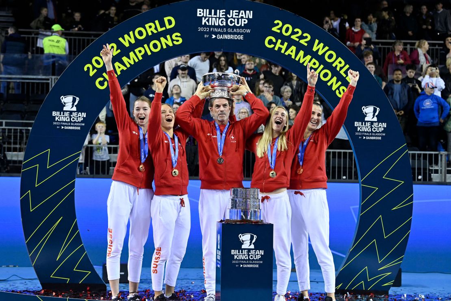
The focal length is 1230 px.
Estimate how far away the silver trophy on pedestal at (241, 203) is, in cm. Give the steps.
Edge pixels: (227, 210), (261, 210)
Physical span ≈ 30.1 cm
Span in the image = 261 − 227 = 34 px
Depth = focal length × physical span / span in the image = 1230 × 30.1 / 34 = 1088.9 cm
